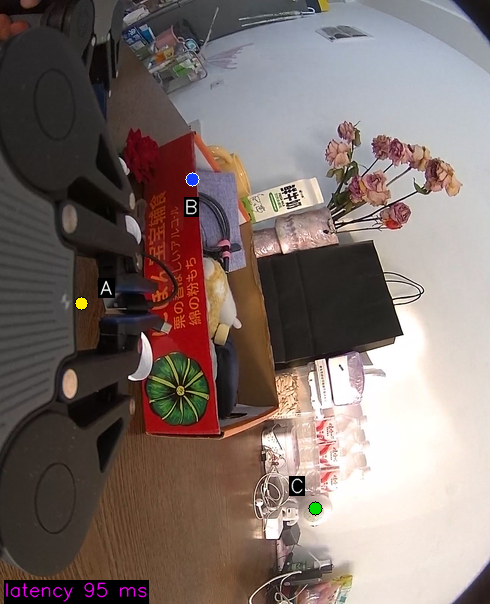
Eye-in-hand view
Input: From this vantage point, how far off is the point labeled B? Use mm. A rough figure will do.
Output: The point labeled B sits about 261 millimetres away.
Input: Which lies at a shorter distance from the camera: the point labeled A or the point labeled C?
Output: The point labeled A sits closer.
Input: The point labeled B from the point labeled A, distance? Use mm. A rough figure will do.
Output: Roughly 162 millimetres in a straight line.
